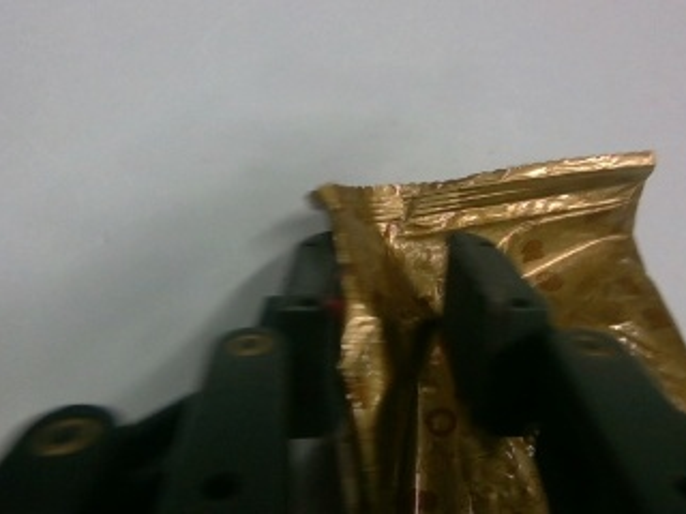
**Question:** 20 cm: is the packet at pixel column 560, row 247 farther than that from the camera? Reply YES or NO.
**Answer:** NO

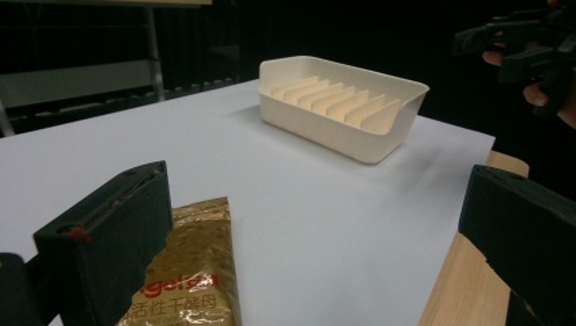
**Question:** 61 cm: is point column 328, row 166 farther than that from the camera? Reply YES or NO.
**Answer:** NO

